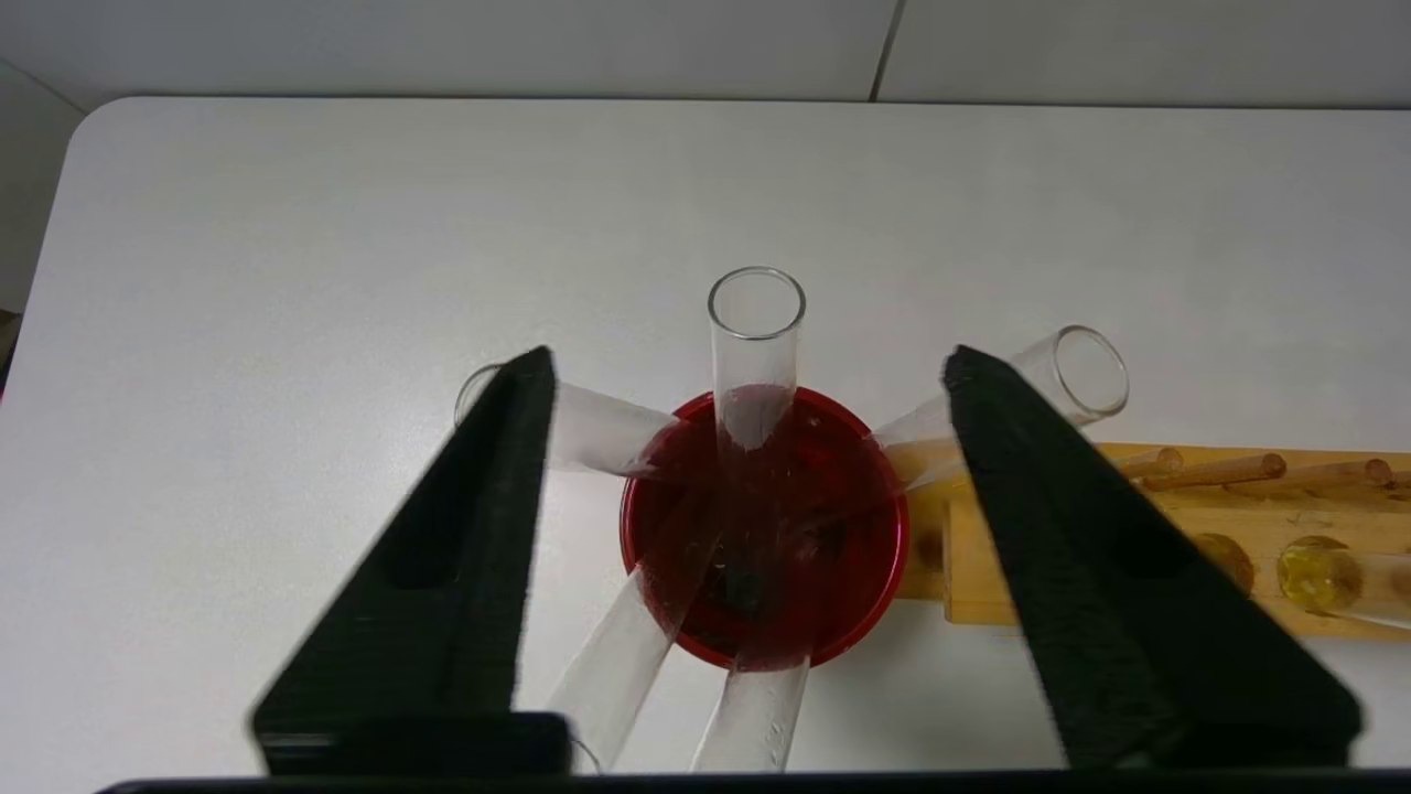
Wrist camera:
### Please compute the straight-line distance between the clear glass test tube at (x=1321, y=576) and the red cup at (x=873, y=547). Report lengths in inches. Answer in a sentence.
The distance is about 4.8 inches.

